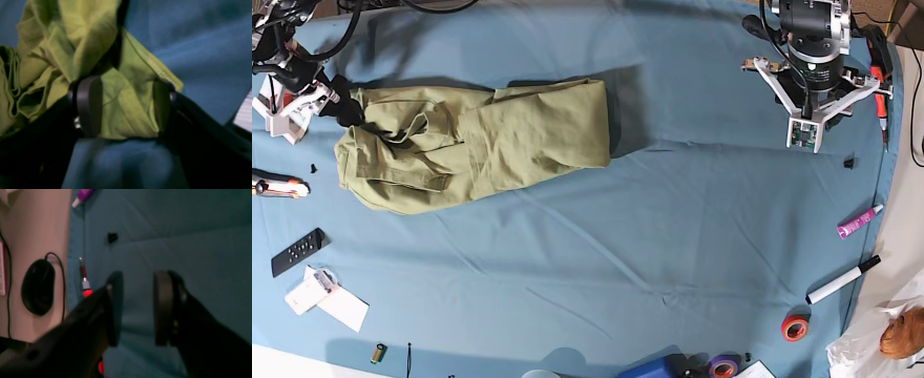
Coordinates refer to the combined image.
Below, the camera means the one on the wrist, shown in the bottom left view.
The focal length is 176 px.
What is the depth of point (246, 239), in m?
0.180
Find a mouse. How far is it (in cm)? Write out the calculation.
Position in the image: (37, 286)
Endpoints: (36, 314), (39, 259)
Apparent span = sqrt((39 - 36)^2 + (314 - 259)^2) = 55 px
True span ≈ 10.3 cm
Depth = focal length * true span / apparent span = 176 * 10.3 / 55 = 33.0 cm
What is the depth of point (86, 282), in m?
0.275
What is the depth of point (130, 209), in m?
0.250
